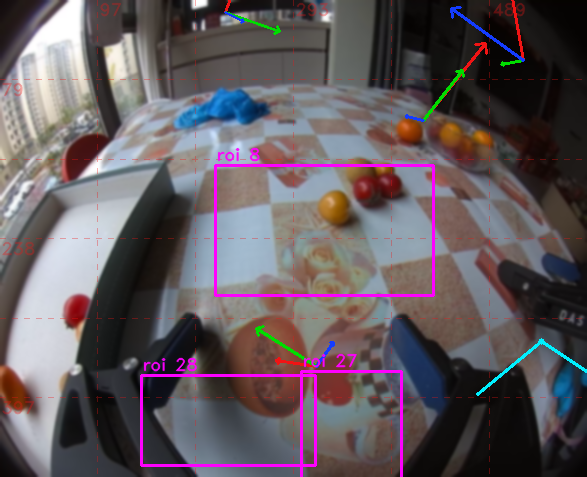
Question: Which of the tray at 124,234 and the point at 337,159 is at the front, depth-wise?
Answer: The tray at 124,234 is closer.

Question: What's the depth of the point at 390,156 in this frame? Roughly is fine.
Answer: It's roughly 0.23 metres from the lens.

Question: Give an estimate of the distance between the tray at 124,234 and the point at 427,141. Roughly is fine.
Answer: It comes to 0.39 metres.

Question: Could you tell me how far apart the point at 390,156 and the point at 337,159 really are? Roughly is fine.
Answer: They're about 0.07 metres apart.

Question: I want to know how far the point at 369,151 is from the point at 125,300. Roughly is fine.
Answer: Close to 0.27 metres.

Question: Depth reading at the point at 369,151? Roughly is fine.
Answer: Roughly 0.23 metres.

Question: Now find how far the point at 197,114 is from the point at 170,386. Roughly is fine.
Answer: Close to 0.38 metres.

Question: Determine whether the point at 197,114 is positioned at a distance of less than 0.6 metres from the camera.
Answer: yep

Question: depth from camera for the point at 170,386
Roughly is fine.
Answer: Approximately 0.07 metres.

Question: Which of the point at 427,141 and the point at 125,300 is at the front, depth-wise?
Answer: the point at 125,300

